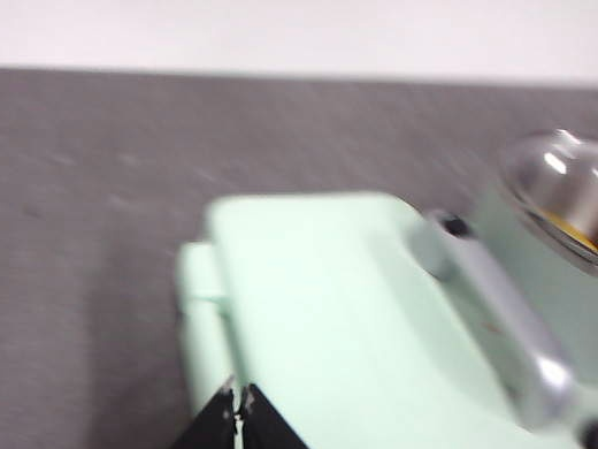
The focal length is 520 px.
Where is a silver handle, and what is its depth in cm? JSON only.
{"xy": [445, 246], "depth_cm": 32.5}
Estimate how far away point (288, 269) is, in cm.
33.2
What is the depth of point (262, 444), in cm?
9.0
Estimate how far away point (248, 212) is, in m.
0.369
